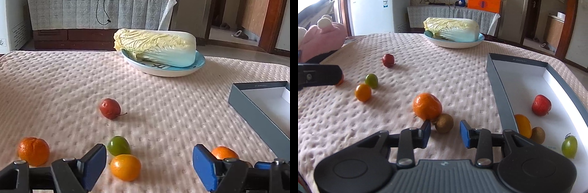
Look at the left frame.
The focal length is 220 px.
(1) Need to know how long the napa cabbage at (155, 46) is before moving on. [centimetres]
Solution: roughly 19.3 centimetres
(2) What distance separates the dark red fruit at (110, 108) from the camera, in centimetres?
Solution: roughly 33.0 centimetres
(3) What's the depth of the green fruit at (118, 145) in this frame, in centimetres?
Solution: roughly 26.6 centimetres
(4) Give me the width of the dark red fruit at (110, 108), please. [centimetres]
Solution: roughly 3.0 centimetres
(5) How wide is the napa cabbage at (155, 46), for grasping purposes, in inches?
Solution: roughly 3.0 inches
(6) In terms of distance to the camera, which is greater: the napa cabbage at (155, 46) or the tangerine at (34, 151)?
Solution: the napa cabbage
